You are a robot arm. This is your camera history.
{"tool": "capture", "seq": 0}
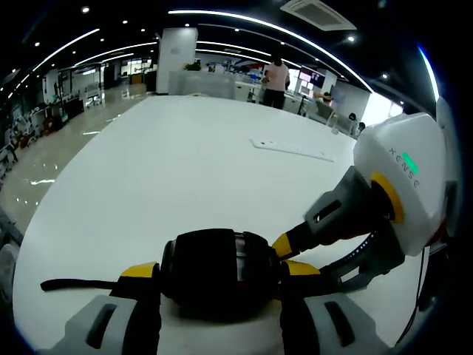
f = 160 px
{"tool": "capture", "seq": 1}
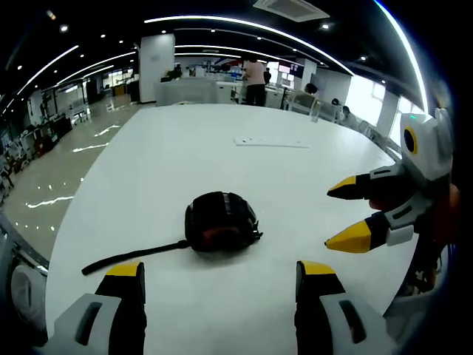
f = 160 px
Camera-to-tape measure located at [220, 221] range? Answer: 0.5 ft
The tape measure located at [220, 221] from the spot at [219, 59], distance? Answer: 22.0 ft
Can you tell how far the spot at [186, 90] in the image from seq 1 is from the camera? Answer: 2.9 ft
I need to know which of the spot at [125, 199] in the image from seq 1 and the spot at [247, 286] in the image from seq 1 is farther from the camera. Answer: The spot at [125, 199] in the image from seq 1
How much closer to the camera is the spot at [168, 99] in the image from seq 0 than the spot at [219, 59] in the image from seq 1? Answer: 12.8 ft
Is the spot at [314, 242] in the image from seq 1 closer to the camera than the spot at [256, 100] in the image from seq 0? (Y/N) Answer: Y
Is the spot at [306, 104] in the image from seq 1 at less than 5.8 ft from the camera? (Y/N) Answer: N
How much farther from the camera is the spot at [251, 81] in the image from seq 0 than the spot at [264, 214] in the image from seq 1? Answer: 13.3 ft
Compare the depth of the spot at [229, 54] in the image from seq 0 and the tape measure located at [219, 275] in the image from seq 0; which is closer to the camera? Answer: The tape measure located at [219, 275] in the image from seq 0
